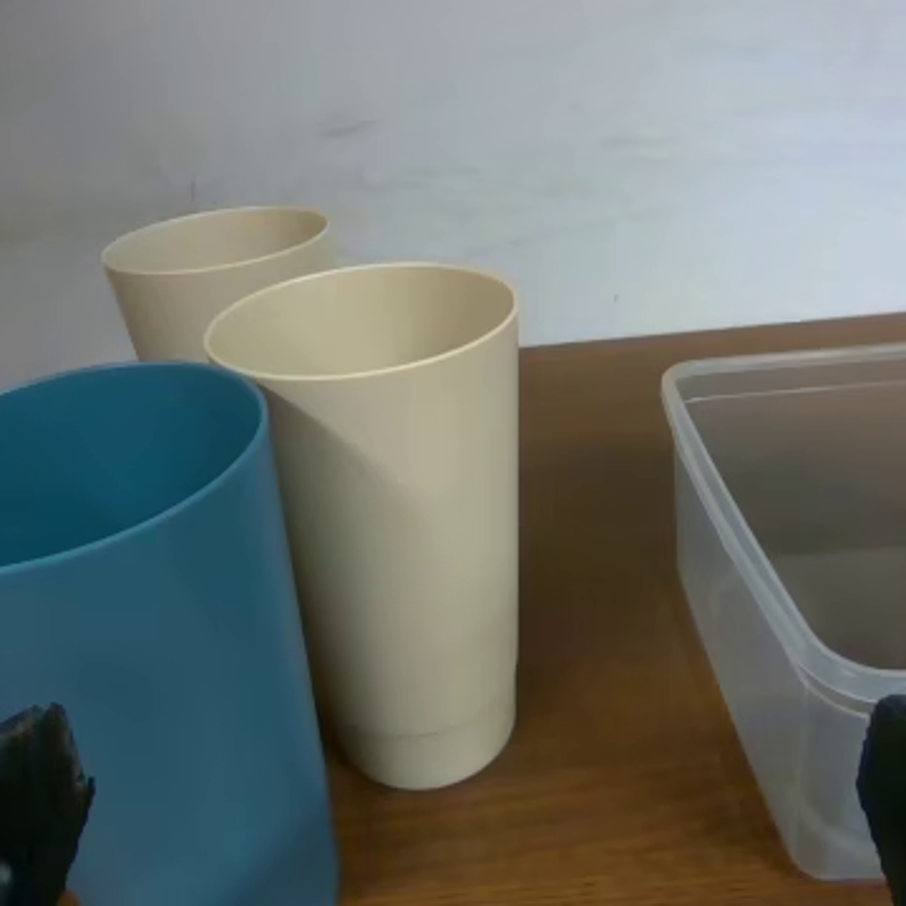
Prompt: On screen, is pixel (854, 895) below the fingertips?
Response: Yes.

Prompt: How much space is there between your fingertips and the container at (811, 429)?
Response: From the end effector fingertips to the container at (811, 429) it is 30.5 cm.

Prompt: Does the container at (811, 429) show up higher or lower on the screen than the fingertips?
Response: In the image, the container at (811, 429) appears higher than the fingertips.

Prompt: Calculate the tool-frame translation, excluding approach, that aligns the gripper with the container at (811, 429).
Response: To line the gripper up with the container at (811, 429) in its own frame, it should move 14.5 cm to the right and 7.6 cm down.

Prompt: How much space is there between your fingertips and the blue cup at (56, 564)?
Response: From the end effector fingertips to the blue cup at (56, 564) it is 10.4 cm.

